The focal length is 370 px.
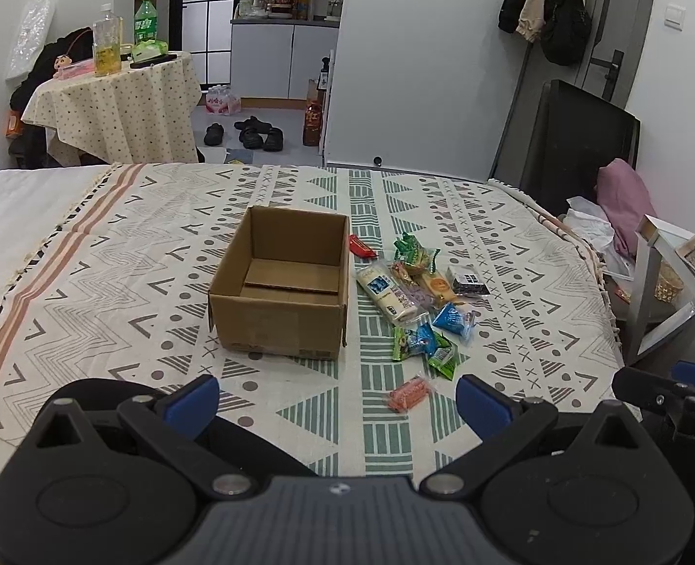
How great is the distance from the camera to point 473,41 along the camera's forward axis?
137.6cm

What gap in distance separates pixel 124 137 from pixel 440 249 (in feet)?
2.91

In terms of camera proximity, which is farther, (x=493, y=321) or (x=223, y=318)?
(x=493, y=321)

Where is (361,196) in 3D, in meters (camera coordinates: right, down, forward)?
(0.032, -0.189, 0.782)

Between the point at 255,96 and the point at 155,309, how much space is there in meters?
2.65

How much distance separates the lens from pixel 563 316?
1.812 ft

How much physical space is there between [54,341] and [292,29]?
269.2 centimetres

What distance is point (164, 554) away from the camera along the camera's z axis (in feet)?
0.12

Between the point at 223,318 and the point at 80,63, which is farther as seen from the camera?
the point at 80,63

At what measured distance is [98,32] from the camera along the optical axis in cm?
63.0

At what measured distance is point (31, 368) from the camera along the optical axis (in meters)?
0.35

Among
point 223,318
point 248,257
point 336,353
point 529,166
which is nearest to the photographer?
point 223,318

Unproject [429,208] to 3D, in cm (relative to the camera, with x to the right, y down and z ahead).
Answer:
(18.0, -16.2, 77.2)

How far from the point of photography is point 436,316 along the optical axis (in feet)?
1.71

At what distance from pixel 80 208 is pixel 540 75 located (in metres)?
1.82

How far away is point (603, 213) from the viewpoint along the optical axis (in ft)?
2.56

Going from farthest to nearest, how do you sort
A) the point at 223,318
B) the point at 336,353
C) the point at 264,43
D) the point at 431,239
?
the point at 264,43, the point at 431,239, the point at 336,353, the point at 223,318

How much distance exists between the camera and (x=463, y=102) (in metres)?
1.60

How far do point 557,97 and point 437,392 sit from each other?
32.03 inches

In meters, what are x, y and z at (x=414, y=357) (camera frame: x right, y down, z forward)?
(0.087, 0.097, 0.462)

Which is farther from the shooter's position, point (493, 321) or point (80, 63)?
point (80, 63)

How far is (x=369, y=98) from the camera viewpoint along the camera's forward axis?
160.8cm

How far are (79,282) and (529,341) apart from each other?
726mm
